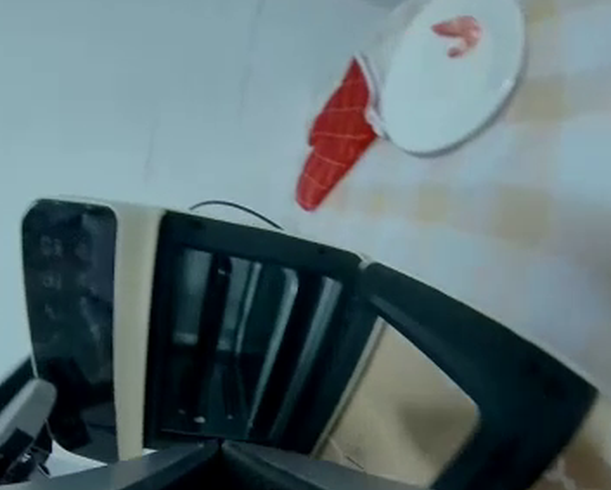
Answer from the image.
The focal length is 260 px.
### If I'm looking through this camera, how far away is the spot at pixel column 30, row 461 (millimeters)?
92 mm

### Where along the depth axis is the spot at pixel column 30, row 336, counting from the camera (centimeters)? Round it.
12 cm

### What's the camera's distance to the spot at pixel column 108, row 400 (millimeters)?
139 mm

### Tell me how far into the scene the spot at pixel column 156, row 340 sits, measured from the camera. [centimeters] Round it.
16 cm

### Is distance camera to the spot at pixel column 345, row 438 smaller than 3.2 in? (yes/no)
no

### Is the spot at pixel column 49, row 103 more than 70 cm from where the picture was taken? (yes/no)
no

